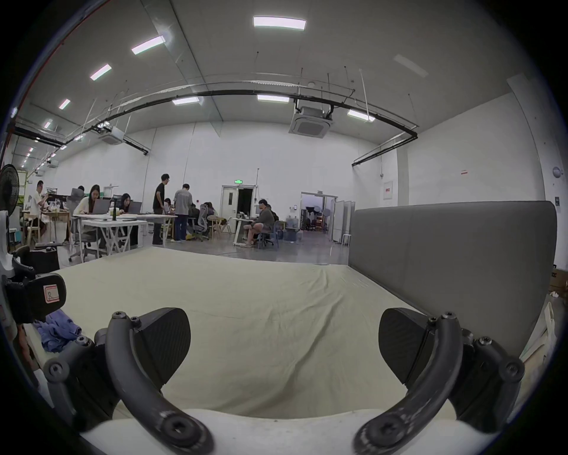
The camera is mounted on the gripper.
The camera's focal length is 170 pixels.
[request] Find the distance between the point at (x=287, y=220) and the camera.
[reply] Roughly 689.5 cm
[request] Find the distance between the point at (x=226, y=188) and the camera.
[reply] Roughly 698.0 cm
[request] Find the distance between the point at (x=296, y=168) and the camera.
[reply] Roughly 718.7 cm
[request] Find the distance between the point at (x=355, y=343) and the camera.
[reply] Roughly 42.1 cm
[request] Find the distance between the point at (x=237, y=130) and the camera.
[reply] Roughly 675.2 cm
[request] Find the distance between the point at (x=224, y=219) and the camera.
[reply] Roughly 621.4 cm
